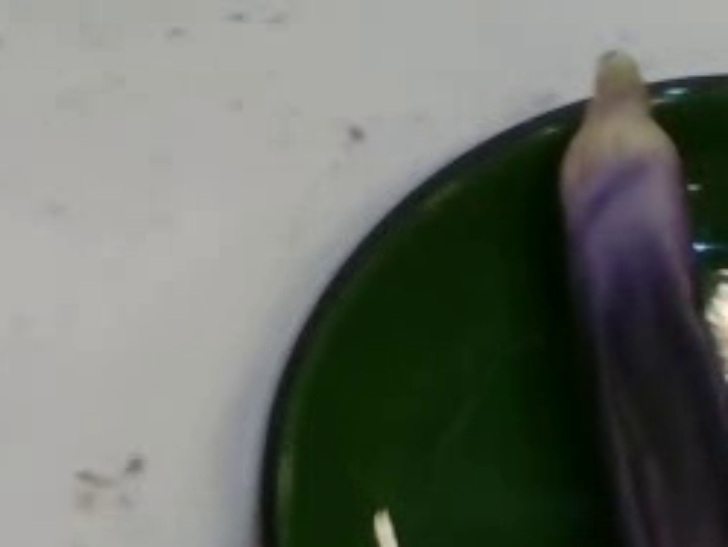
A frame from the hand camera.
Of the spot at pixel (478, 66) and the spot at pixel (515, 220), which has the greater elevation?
The spot at pixel (515, 220) is higher.
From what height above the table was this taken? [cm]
It's 37.7 centimeters up.
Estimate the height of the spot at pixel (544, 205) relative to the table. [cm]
It's 2.3 centimeters up.
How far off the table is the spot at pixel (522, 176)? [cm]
Its height is 3.1 centimeters.
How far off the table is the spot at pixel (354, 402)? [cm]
Its height is 2.0 centimeters.
